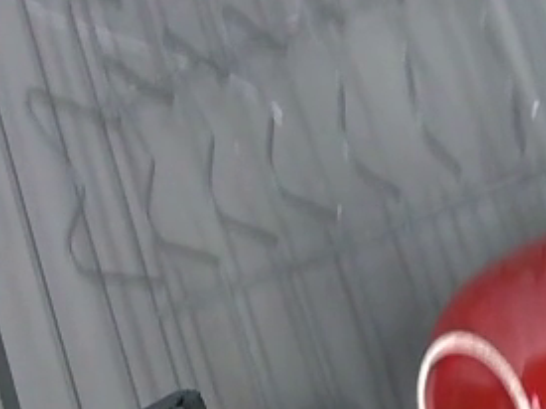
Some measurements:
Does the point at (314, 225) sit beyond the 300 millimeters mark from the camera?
yes
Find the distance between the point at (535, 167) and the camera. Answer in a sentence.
From the viewpoint of this photo, the point at (535, 167) is 347 millimeters away.
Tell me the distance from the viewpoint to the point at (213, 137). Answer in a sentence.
The z-distance from the camera to the point at (213, 137) is 414 millimeters.
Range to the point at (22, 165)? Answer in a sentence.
The distance from the camera to the point at (22, 165) is 456 millimeters.
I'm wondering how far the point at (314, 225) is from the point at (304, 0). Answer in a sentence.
From the point at (304, 0) to the point at (314, 225) it is 112 millimeters.
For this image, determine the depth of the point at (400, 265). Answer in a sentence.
From the viewpoint of this photo, the point at (400, 265) is 365 millimeters away.
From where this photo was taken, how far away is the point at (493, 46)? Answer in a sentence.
The camera is separated from the point at (493, 46) by 364 millimeters.
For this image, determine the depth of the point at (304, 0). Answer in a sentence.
The range from the camera to the point at (304, 0) is 405 millimeters.
